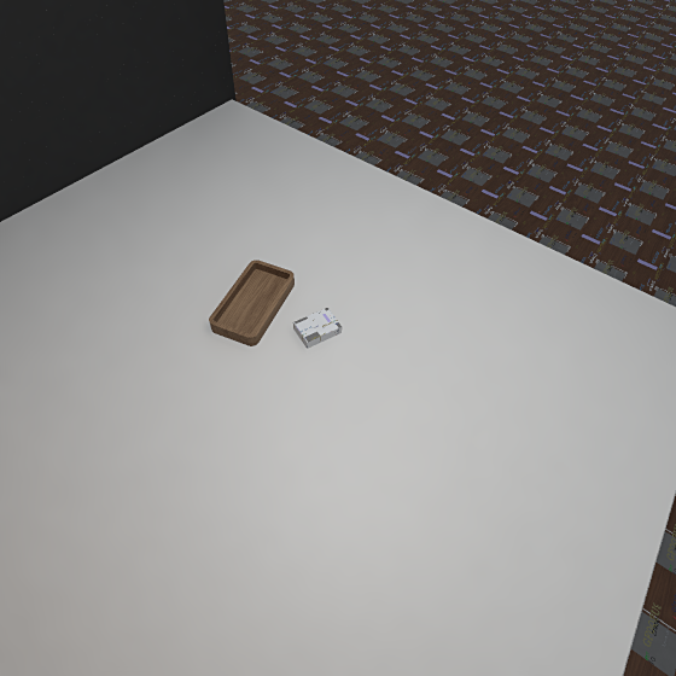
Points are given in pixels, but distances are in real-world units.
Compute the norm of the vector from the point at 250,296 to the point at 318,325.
122 mm
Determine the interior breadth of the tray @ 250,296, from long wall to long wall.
63 mm
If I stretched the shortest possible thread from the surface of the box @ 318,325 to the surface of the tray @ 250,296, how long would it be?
35 mm
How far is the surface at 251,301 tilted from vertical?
90 degrees
